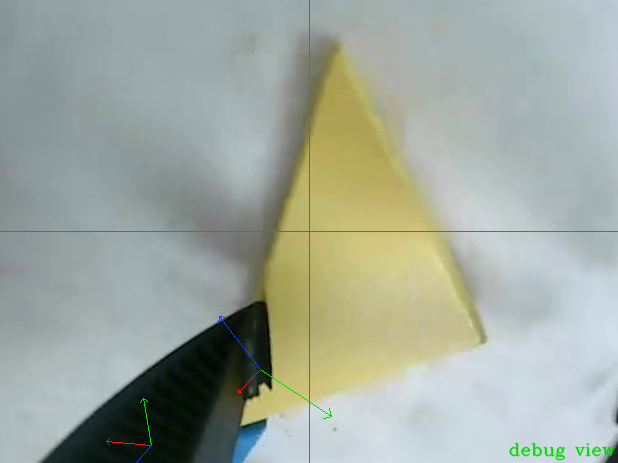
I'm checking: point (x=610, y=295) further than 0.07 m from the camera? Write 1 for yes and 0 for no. 1
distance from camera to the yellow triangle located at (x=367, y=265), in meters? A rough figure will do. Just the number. 0.11
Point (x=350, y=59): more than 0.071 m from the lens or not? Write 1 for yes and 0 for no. 1
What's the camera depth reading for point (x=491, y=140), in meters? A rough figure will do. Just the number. 0.11
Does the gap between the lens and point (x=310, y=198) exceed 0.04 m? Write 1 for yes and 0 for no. 1
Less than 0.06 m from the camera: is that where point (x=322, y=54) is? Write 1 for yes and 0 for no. 0
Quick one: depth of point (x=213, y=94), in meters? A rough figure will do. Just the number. 0.11
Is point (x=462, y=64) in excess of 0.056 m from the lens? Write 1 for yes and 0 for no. 1
